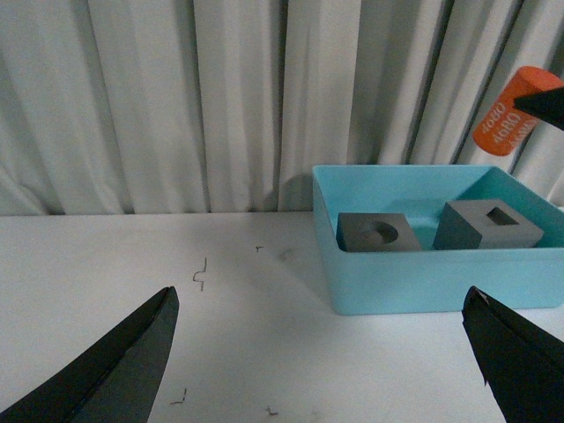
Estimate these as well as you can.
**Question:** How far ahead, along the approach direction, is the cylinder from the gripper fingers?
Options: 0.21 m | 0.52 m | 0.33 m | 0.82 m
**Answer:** 0.21 m

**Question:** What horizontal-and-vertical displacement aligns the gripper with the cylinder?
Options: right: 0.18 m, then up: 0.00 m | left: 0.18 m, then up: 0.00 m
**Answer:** right: 0.18 m, then up: 0.00 m

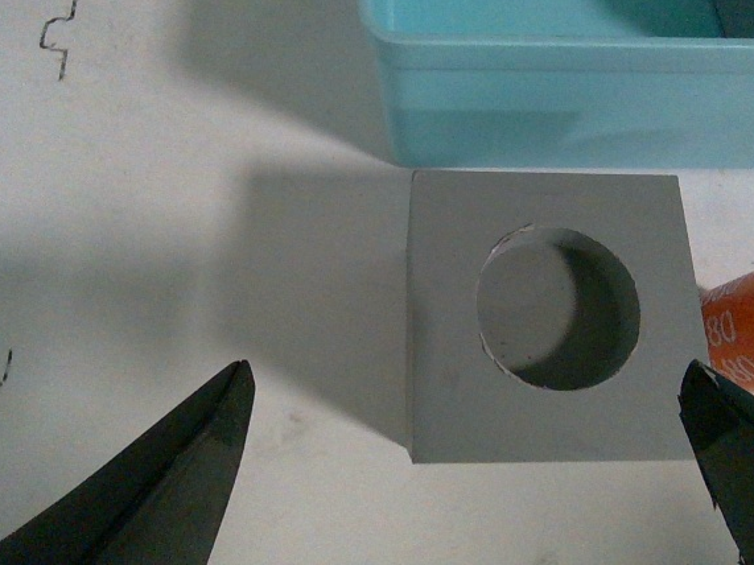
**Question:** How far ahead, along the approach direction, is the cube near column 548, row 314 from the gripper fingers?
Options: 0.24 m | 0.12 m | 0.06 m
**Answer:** 0.06 m

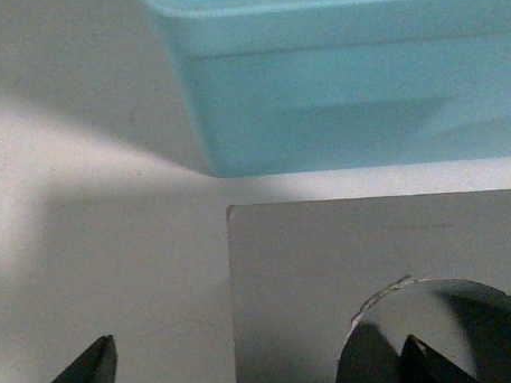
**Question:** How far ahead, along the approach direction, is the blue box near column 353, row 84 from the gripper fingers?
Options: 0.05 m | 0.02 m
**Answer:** 0.05 m

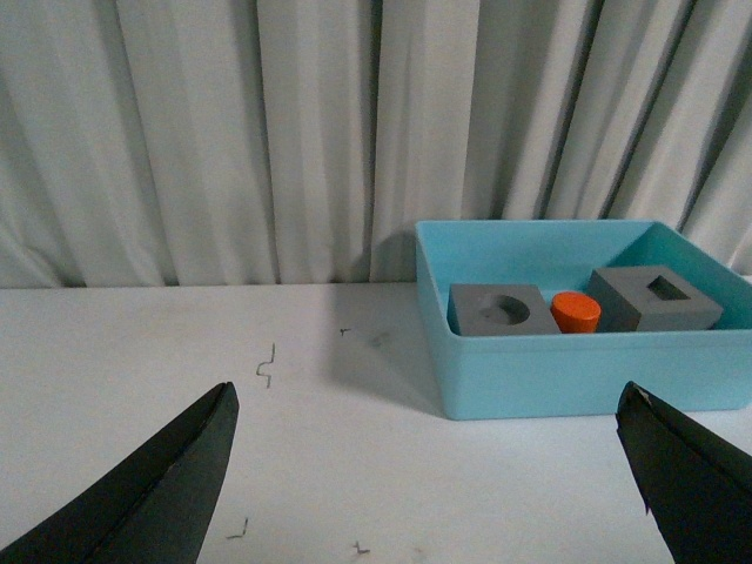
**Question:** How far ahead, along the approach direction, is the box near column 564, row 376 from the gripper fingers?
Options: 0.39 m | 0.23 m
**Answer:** 0.23 m

